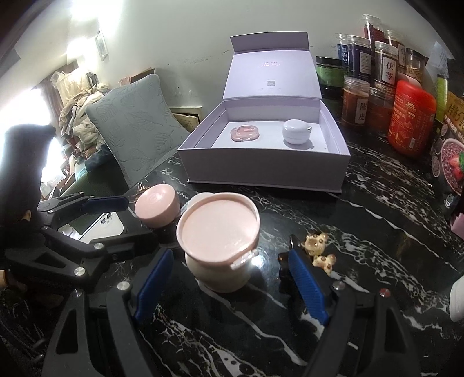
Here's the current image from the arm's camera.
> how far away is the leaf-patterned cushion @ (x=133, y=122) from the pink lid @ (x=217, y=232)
0.862 m
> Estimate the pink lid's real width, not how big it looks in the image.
0.058 m
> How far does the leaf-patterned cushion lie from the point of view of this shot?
0.721 m
